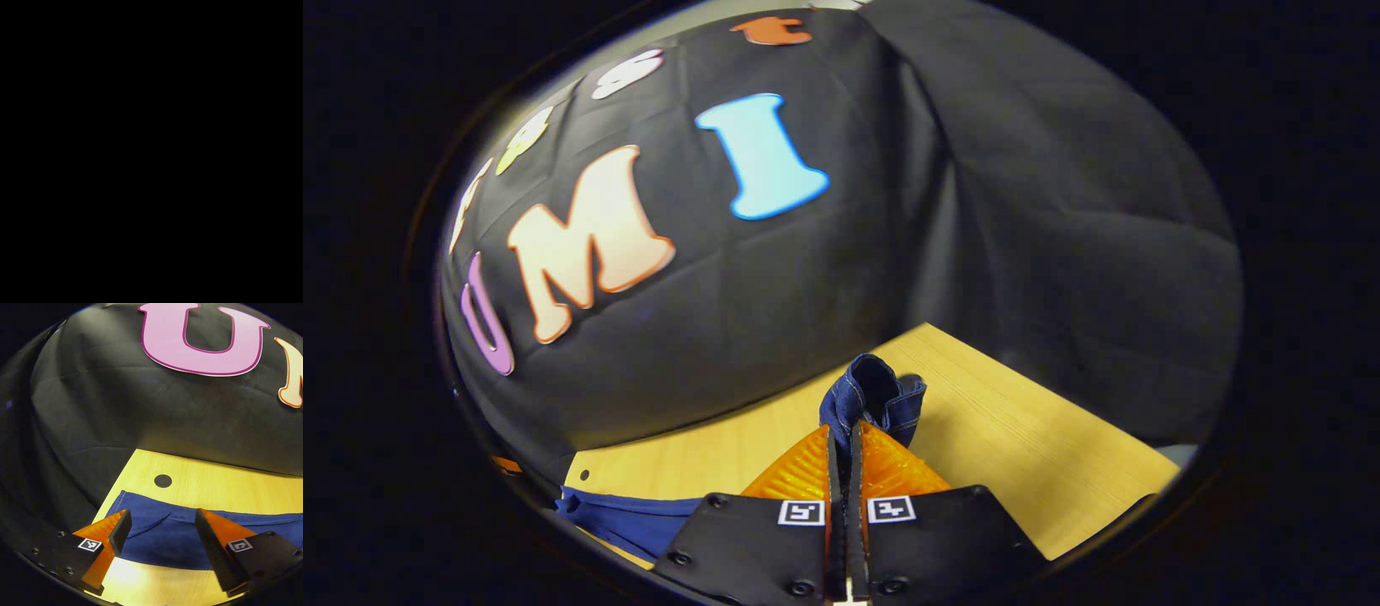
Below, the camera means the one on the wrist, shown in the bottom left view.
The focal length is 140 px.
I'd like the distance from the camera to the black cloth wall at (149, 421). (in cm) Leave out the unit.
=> 34.4
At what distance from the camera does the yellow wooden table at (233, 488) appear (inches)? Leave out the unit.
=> 12.7
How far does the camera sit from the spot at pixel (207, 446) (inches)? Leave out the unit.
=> 13.9
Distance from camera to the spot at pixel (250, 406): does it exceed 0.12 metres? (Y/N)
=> Y
